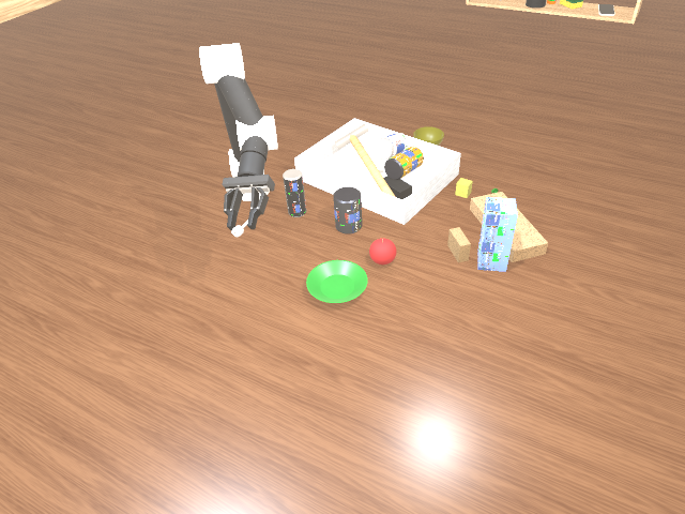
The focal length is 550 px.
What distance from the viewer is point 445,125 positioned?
190.0 centimetres

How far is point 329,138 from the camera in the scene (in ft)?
5.710

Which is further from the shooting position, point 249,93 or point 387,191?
point 387,191

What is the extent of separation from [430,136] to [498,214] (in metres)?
0.664

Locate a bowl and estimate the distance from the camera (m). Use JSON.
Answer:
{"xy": [429, 135], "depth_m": 1.825}

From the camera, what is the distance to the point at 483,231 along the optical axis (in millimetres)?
1299

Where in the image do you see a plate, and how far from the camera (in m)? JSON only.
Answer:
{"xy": [336, 281], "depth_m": 1.350}

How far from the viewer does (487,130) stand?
1864 mm

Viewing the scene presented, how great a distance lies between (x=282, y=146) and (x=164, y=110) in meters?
0.568

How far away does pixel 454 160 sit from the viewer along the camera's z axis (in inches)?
63.22

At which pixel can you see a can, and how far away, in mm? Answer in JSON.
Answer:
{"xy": [348, 210], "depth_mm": 1430}

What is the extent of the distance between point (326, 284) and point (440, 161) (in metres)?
0.601

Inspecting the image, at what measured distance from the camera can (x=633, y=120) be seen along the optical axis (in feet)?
6.108

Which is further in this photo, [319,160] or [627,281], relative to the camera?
[319,160]

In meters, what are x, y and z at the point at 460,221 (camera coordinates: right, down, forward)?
(0.327, -0.099, 1.506)

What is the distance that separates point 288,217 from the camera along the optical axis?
1.557 m

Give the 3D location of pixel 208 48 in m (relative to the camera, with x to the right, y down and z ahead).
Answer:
(-0.309, -0.479, 1.255)

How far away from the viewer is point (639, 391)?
1.081 metres

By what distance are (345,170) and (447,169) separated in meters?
0.324

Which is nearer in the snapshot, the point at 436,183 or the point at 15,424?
the point at 15,424

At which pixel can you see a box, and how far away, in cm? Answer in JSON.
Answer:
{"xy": [497, 233], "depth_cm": 127.5}
